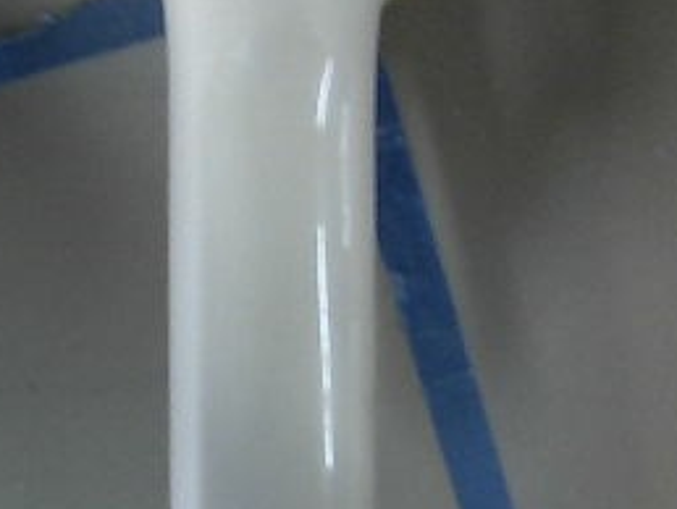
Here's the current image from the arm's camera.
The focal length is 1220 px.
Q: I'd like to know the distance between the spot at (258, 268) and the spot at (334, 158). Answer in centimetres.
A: 1.4cm.
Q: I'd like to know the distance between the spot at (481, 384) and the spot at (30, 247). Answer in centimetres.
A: 8.6cm.
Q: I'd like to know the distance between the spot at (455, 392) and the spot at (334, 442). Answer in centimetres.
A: 10.3cm.
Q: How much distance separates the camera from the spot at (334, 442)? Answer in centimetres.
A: 12.8cm.
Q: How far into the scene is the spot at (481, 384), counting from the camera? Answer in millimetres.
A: 228mm.
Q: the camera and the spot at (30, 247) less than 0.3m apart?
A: Yes.
